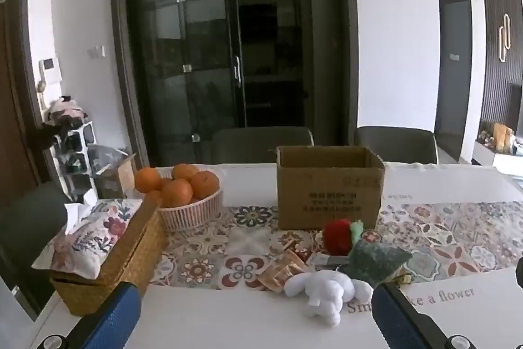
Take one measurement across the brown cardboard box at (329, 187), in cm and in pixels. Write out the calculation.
Actual size ≈ 22.8 cm
Opposite edges: (277, 187), (382, 187)
Apparent size = 382 - 277 = 105 px
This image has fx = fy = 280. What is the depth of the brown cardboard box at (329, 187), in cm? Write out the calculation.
Distance = focal length · actual size / apparent size = 280 · 22.8 / 105 = 60.8 cm
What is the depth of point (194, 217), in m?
0.647
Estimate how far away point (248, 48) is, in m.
1.663
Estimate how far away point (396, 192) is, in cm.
76.0
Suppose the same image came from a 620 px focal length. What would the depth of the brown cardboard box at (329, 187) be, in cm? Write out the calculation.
Distance = focal length · actual size / apparent size = 620 · 22.8 / 105 = 134.6 cm
